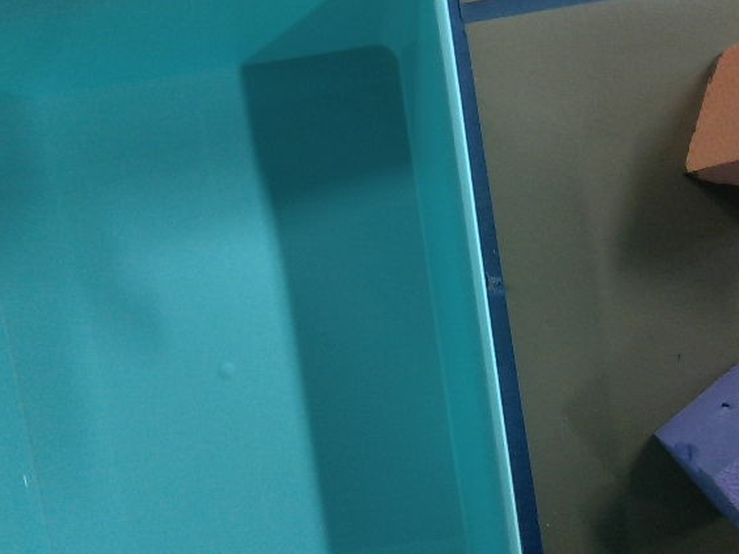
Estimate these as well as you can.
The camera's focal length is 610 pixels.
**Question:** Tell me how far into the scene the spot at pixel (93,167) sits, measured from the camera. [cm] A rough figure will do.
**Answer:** 31 cm

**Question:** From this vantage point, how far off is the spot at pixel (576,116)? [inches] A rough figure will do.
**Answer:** 12 in

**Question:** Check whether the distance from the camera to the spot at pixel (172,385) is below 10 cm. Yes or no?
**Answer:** no

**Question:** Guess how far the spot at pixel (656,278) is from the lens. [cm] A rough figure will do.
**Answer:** 31 cm

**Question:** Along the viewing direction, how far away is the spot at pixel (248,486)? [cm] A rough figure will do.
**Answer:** 32 cm

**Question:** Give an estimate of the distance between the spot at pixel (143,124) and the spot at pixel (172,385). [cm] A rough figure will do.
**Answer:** 14 cm

